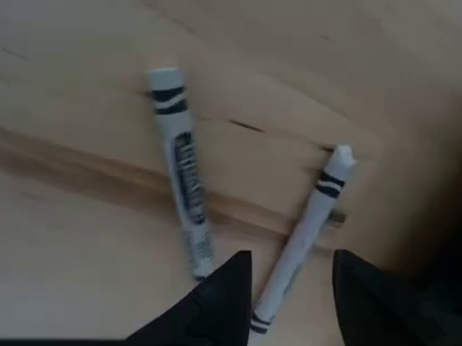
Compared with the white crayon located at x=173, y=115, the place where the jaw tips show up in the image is lower.
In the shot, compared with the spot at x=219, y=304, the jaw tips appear higher.
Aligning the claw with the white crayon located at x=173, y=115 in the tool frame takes 3.5 centimetres left and 4.3 centimetres up.
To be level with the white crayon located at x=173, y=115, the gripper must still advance 0.6 centimetres.
